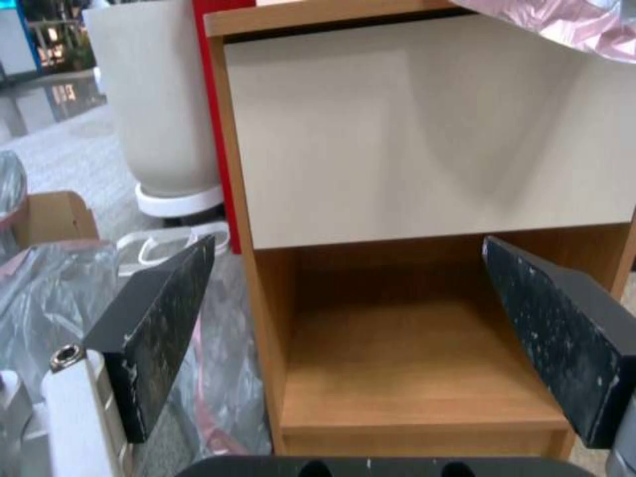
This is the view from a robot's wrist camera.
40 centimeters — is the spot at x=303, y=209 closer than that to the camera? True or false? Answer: True.
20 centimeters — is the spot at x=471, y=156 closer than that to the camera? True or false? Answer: False.
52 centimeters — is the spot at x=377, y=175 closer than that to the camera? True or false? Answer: True.
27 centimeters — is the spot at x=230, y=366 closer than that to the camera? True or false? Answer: False.
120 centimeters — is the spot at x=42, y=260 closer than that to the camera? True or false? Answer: True.
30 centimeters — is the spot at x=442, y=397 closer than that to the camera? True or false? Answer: False.
